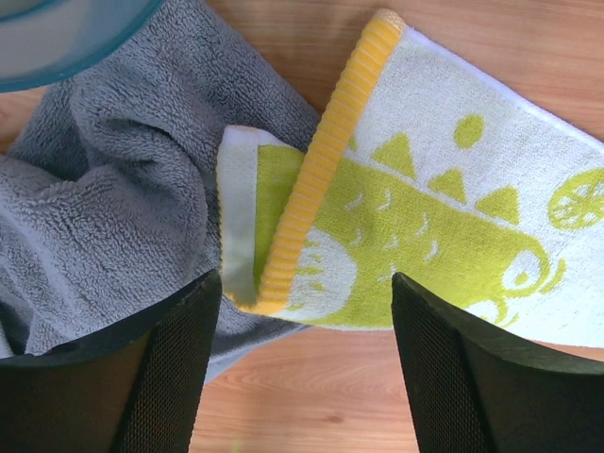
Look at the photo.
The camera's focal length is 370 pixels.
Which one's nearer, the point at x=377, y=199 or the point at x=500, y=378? the point at x=500, y=378
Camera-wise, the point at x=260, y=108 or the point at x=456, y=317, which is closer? the point at x=456, y=317
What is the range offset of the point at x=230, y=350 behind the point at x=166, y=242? 7.2 cm
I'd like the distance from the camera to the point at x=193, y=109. 13.5 cm
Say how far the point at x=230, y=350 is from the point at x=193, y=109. 13.1 cm
